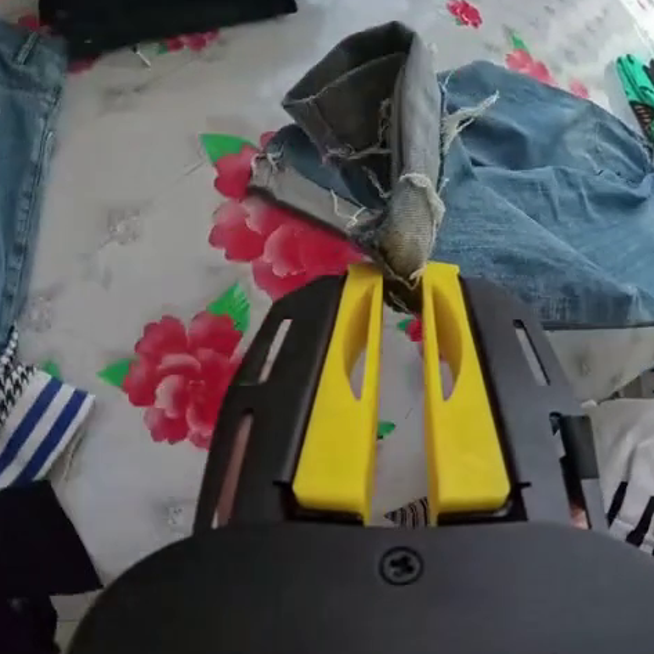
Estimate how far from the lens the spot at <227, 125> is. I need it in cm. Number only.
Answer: 36.9
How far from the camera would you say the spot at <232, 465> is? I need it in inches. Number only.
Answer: 2.9
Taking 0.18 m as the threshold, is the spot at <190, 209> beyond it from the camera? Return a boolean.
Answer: true
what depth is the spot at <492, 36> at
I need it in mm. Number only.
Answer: 509
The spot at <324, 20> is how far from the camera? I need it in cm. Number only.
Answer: 41.0
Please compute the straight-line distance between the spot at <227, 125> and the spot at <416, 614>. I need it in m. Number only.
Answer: 0.423
